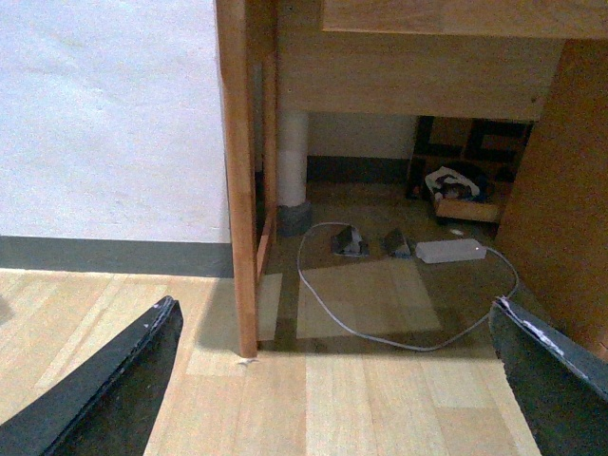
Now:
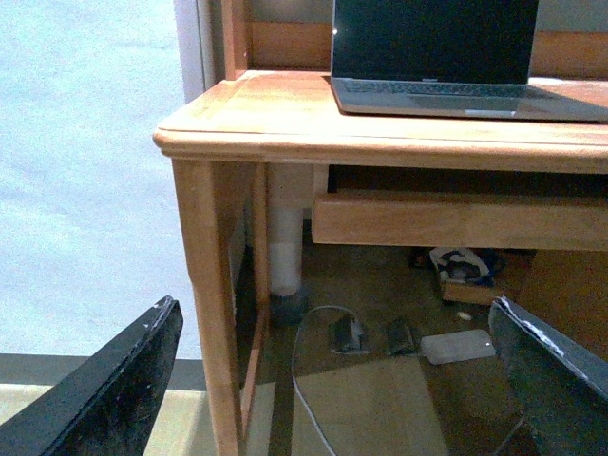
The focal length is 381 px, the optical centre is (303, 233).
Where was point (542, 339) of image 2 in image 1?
on the gripper
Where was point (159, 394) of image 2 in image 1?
on the gripper
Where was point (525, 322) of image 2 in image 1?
on the gripper
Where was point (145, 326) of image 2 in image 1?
on the gripper
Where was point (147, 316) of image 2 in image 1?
on the gripper
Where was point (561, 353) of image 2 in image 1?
on the gripper
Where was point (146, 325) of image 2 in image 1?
on the gripper
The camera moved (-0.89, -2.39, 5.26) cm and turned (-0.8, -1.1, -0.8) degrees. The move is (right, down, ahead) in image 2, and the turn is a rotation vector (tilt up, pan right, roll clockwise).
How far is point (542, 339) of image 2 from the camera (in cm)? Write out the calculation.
In image 1: it moves with the camera, so can't triangulate
Depth by eye: about 8.1 cm
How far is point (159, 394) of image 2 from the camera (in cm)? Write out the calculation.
In image 1: it moves with the camera, so can't triangulate
Depth by eye: about 9.0 cm
